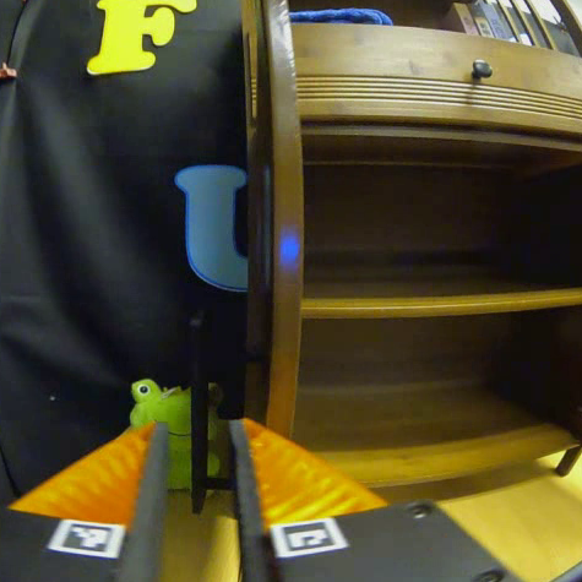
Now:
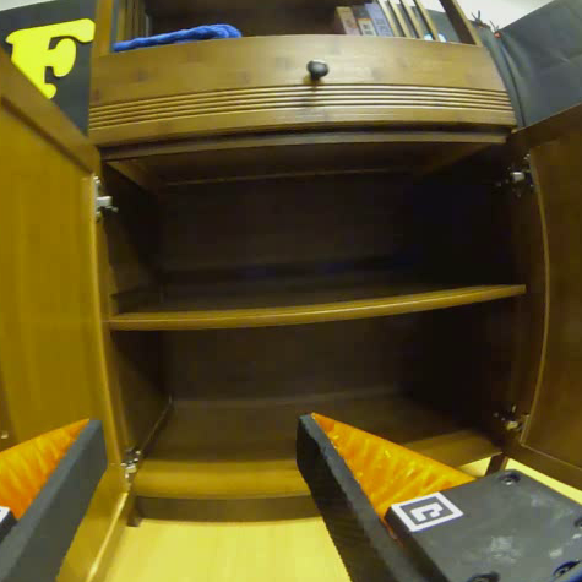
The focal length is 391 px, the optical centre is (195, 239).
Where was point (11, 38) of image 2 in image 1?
[102, 4]
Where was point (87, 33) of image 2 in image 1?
[187, 3]
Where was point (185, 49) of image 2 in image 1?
[347, 31]
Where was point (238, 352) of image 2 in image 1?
[339, 339]
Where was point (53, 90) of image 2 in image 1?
[152, 58]
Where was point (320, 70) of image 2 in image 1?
[483, 70]
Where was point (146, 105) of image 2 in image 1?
[314, 83]
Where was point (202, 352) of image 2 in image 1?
[304, 338]
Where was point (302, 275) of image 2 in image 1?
[407, 265]
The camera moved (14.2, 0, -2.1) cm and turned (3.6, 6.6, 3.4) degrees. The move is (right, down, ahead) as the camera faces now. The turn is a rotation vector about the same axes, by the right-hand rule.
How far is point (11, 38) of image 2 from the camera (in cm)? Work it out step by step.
Same point in image 1: (102, 4)
Lens distortion: too large to triangulate
Estimated depth ~ 96.5 cm
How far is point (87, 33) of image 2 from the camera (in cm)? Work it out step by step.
Same point in image 1: (187, 3)
Lens distortion: too large to triangulate
Estimated depth ~ 97.5 cm
